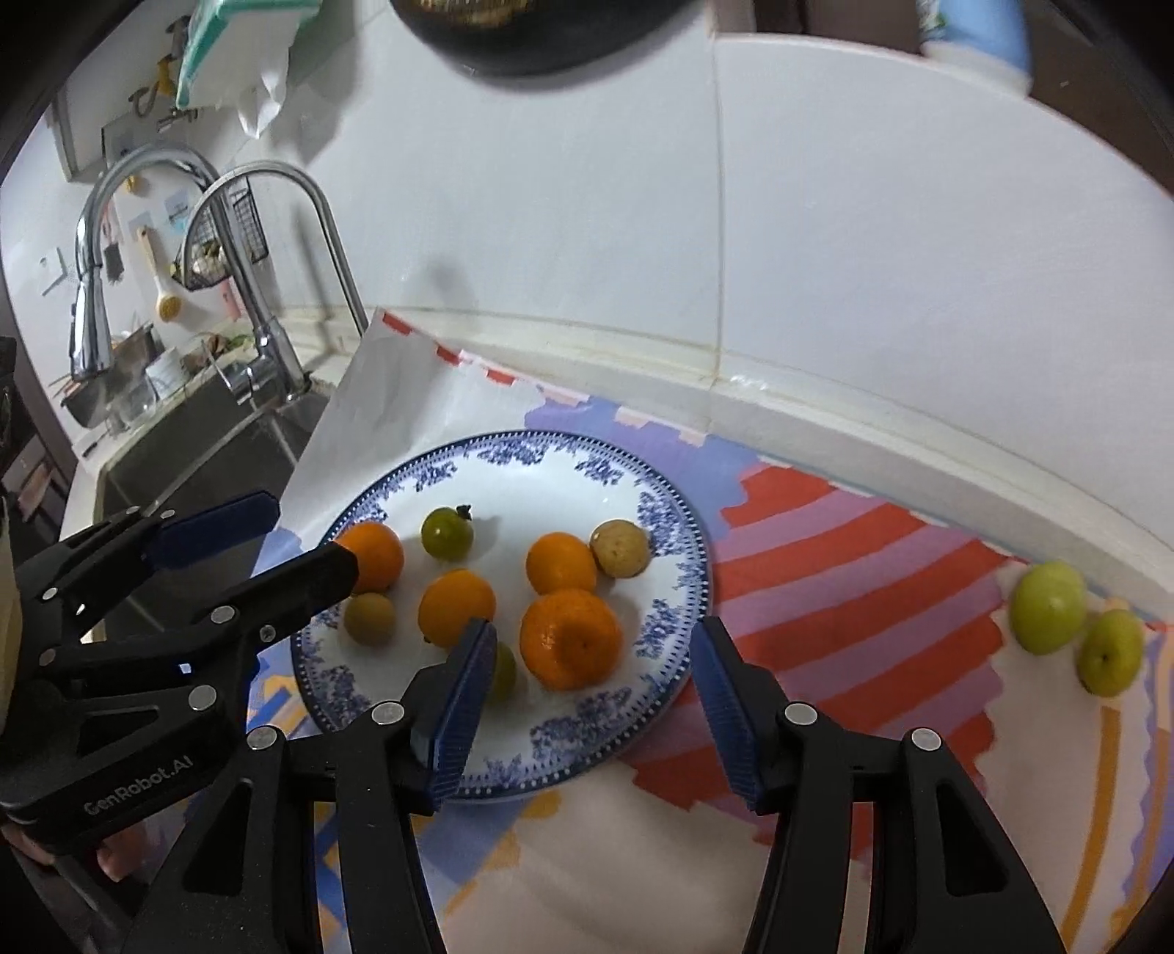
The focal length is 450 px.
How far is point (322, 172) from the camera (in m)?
0.30
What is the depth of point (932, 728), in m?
0.14
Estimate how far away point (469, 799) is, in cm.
13.9
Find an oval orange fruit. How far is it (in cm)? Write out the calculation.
Pixel: (572, 637)
Edge pixels: (519, 639), (621, 639)
Span in pixels = 621 - 519 = 102 px
Physical span ≈ 4.0 cm
Distance = focal length * physical span / span in pixels = 450 * 4.0 / 102 = 17.6 cm
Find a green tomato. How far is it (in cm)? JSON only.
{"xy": [446, 534], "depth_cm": 22.2}
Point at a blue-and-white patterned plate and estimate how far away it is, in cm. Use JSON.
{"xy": [527, 485], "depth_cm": 26.4}
